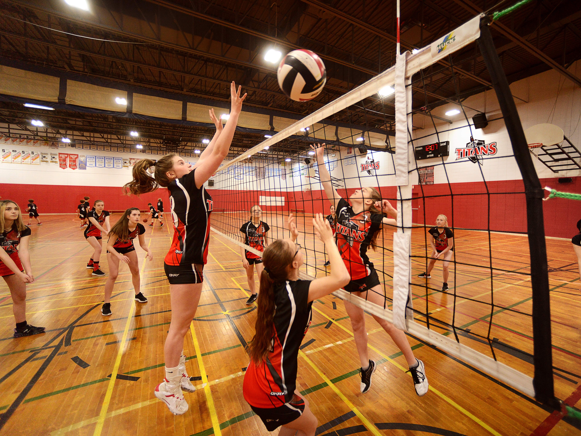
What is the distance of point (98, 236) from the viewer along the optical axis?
6850mm

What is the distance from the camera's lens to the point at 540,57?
7.52 meters

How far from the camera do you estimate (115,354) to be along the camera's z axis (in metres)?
3.28

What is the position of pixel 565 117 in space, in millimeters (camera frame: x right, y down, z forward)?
(11598, -4214, 9659)

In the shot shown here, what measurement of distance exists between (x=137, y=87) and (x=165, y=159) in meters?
9.95

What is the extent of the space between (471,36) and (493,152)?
13144mm

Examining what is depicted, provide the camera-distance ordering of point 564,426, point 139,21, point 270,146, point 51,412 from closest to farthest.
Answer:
point 564,426, point 51,412, point 270,146, point 139,21

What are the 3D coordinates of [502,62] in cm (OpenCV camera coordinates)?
(1007, -736, 1102)

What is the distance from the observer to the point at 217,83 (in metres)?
13.1

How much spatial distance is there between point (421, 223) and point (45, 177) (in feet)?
97.3

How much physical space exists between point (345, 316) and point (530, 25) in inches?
429

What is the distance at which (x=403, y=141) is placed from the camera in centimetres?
171

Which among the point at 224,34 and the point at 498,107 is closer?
the point at 224,34

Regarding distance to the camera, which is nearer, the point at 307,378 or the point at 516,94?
the point at 307,378

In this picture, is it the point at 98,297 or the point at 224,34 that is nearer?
the point at 98,297

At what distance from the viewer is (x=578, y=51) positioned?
8.90 m

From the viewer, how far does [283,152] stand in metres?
7.50

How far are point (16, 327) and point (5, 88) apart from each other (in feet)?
28.6

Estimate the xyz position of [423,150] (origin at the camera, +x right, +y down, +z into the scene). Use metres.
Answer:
(8.01, -4.00, 14.18)

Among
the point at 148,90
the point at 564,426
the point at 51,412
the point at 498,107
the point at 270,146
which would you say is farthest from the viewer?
the point at 498,107

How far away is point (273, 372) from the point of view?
4.84ft

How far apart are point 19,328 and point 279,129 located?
423 inches

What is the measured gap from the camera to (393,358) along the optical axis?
9.91 feet
